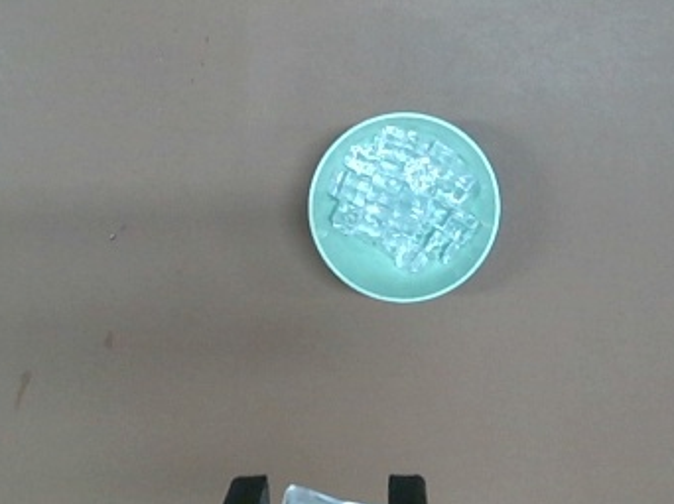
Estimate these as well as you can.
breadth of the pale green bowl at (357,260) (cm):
13.5
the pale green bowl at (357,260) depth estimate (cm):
56.5
